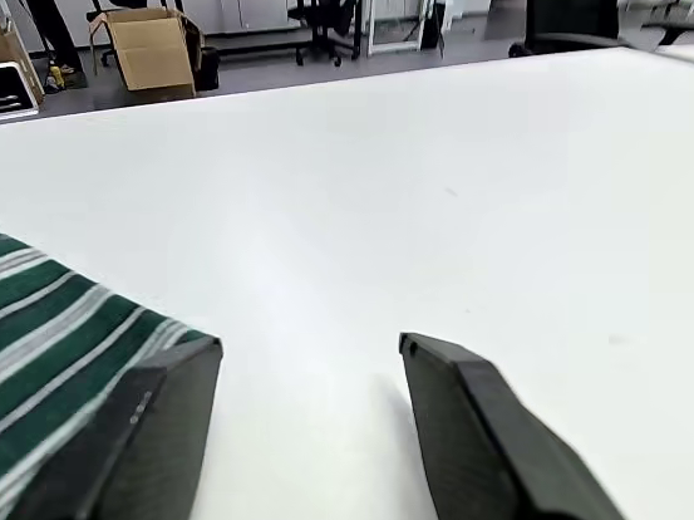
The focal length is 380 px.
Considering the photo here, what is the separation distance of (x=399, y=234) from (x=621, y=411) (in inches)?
4.43

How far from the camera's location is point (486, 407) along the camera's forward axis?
0.203 ft

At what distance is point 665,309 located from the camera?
0.493 ft

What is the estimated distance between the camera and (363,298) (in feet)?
0.504

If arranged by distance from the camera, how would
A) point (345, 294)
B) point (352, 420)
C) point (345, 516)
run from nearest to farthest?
point (345, 516) < point (352, 420) < point (345, 294)

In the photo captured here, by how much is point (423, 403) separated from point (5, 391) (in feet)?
0.389

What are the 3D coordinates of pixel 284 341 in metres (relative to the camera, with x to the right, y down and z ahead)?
(-0.022, 0.029, 0.132)

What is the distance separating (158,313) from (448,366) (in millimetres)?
109

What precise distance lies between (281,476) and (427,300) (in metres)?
0.087

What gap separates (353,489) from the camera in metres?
0.091

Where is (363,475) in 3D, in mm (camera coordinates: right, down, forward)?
(4, 55, 93)

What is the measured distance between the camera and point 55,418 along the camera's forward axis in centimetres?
9.8

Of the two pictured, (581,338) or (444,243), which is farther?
(444,243)

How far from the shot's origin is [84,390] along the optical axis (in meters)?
0.106

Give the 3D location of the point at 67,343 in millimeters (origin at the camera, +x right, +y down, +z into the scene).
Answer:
(-92, 27, 118)

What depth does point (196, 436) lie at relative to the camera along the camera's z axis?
0.074 m

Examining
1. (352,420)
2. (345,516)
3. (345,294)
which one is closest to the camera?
(345,516)

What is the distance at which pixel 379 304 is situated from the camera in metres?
0.150

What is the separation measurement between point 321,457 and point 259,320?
0.058m

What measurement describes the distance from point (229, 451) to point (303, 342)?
0.146 feet

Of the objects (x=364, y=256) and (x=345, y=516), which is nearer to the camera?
(x=345, y=516)

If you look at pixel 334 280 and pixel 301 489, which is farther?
pixel 334 280

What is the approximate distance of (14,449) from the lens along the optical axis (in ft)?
0.298
